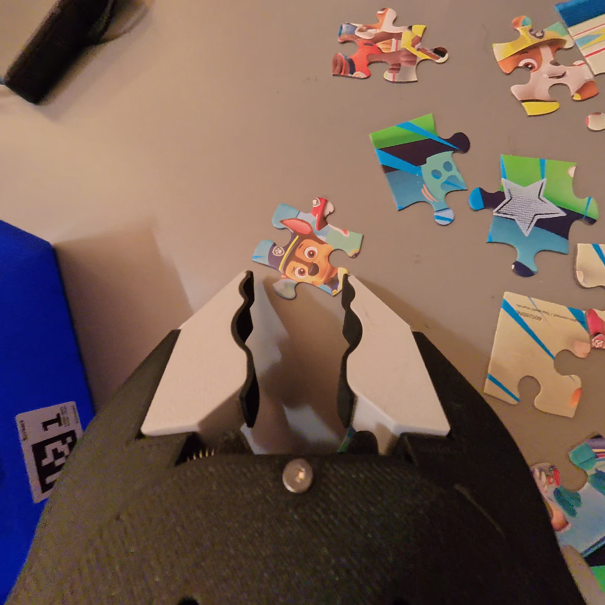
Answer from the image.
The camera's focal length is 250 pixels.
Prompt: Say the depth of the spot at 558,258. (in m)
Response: Its depth is about 0.147m.

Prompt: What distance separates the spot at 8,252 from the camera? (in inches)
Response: Depth: 5.7in.

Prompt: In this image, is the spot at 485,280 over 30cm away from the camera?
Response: no

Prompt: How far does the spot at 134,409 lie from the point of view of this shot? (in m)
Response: Roughly 0.066m from the viewpoint.

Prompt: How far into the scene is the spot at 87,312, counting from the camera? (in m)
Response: Maybe 0.169m.

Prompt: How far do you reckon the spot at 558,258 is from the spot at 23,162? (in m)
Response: That's roughly 0.370m.

